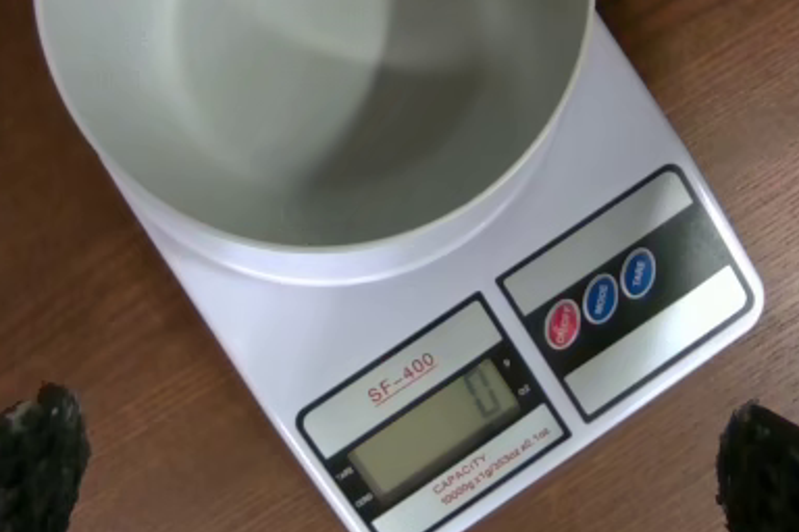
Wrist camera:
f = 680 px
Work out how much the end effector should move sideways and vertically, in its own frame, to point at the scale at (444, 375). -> 0.4 in right, 2.6 in down.
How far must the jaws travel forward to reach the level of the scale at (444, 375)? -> ~3.6 in.
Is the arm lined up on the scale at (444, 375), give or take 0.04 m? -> No.
